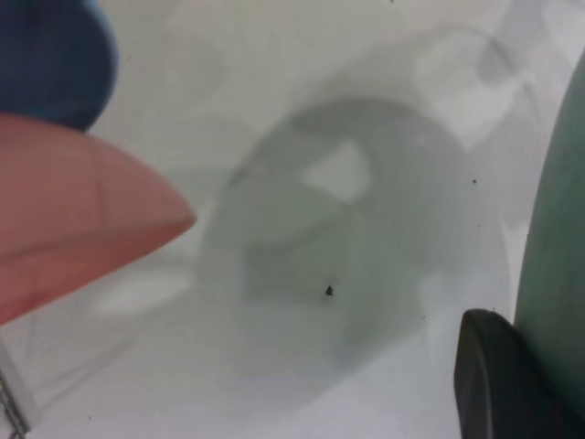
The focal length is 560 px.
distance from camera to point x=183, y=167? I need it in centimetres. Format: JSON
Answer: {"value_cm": 25.3}
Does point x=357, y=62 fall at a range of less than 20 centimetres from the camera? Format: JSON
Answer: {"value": false}
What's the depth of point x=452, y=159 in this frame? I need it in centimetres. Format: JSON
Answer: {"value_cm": 32.8}
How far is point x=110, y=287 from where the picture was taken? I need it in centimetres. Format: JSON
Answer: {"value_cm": 23.5}
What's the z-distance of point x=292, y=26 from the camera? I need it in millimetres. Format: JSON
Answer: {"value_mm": 284}
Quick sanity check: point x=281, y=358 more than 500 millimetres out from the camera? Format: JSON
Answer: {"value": false}
